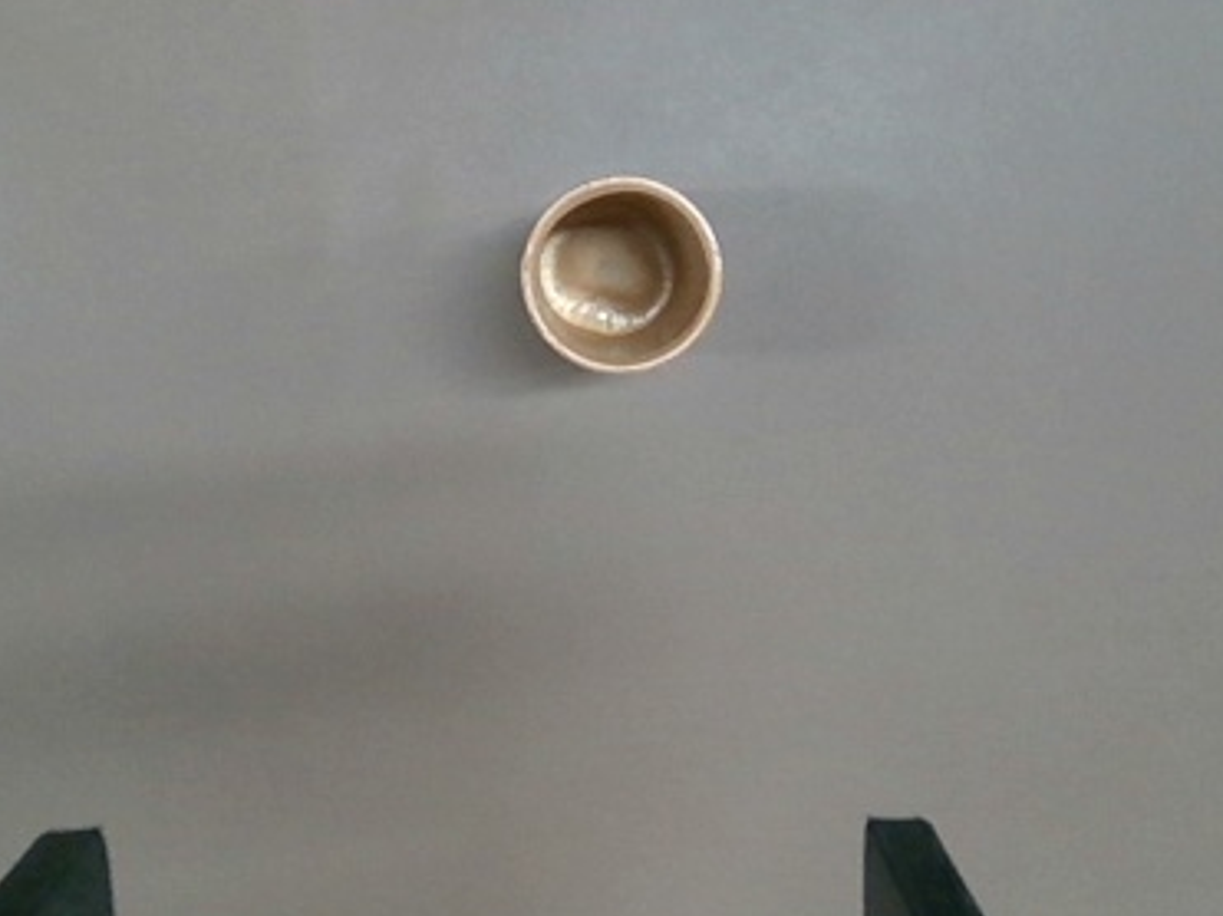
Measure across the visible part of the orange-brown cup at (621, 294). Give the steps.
Physical size ~ 8.7 cm
Edge pixels: (621, 176), (621, 370)
Size in pixels = 370 - 176 = 194 px
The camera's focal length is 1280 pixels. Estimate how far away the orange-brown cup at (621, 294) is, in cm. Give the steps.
Depth = focal length * physical size / size in pixels = 1280 * 8.7 / 194 = 57.4 cm
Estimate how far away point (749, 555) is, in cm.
65.6
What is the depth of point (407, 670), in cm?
66.1
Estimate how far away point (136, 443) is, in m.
0.645
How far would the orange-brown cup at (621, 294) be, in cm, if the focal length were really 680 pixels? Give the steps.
Depth = focal length * physical size / size in pixels = 680 * 8.7 / 194 = 30.5 cm
